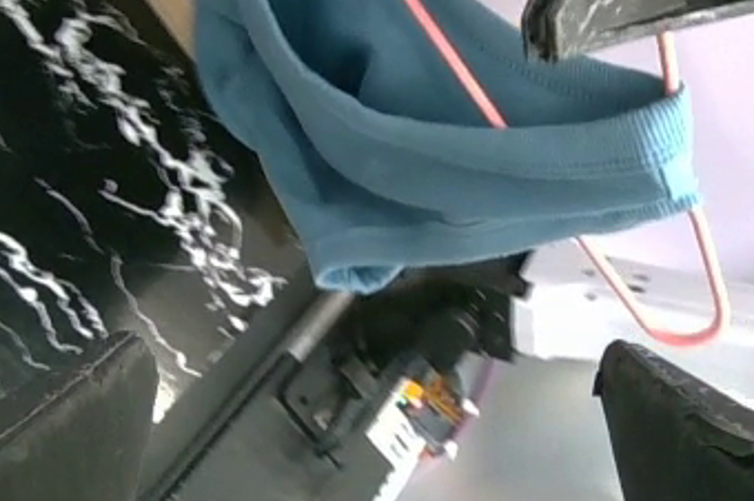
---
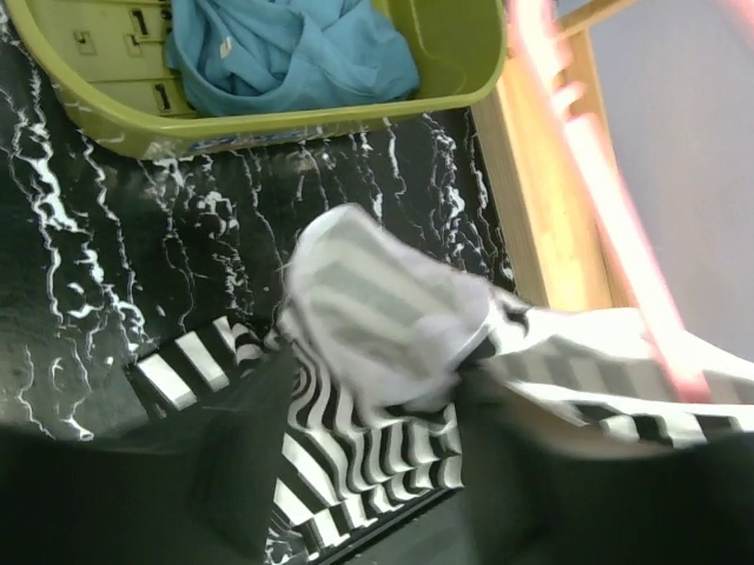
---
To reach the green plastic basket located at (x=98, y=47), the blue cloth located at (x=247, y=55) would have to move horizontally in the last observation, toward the left.
